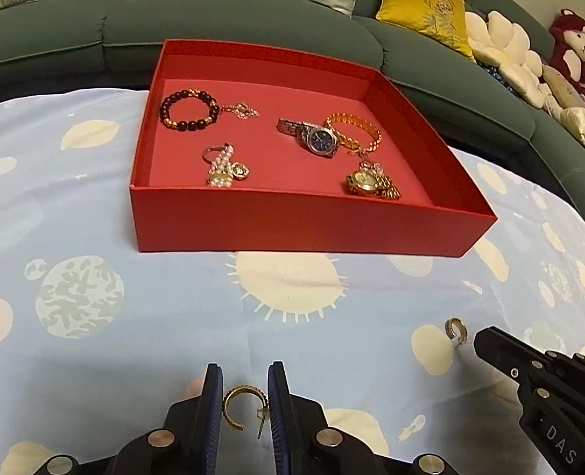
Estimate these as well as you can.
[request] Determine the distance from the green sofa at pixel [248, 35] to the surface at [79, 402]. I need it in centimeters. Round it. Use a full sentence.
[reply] The distance separating the green sofa at pixel [248, 35] and the surface at [79, 402] is roughly 80 cm.
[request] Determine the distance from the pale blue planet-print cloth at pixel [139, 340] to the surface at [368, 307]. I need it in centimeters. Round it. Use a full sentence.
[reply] The distance separating the pale blue planet-print cloth at pixel [139, 340] and the surface at [368, 307] is roughly 13 cm.
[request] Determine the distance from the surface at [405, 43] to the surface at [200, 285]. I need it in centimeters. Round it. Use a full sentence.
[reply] The distance separating the surface at [405, 43] and the surface at [200, 285] is roughly 101 cm.
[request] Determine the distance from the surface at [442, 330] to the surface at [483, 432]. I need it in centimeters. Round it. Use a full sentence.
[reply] The distance separating the surface at [442, 330] and the surface at [483, 432] is roughly 7 cm.
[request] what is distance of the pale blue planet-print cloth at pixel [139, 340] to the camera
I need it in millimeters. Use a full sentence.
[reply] Seen from the camera, the pale blue planet-print cloth at pixel [139, 340] lies at a depth of 141 mm.
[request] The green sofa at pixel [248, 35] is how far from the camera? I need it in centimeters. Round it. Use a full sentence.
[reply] The z-distance from the camera to the green sofa at pixel [248, 35] is 68 cm.
